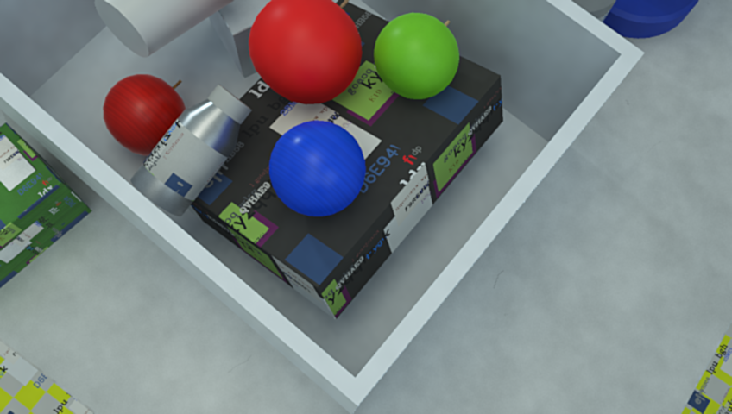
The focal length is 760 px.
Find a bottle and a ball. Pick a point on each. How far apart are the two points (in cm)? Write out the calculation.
Bottle: at (192, 152), depth ≈ 52.8 cm
Ball: at (317, 168), depth ≈ 48.5 cm
Gap across the image ≈ 9.1 cm
Depth gap = 52.8 - 48.5 = 4.3 cm
Straight-line distance = sqrt(gap across the image^2 + depth gap^2) = sqrt(9.1^2 + 4.3^2) = 10.1 cm
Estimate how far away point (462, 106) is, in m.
0.56
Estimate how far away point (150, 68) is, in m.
0.68
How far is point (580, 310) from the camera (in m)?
0.63
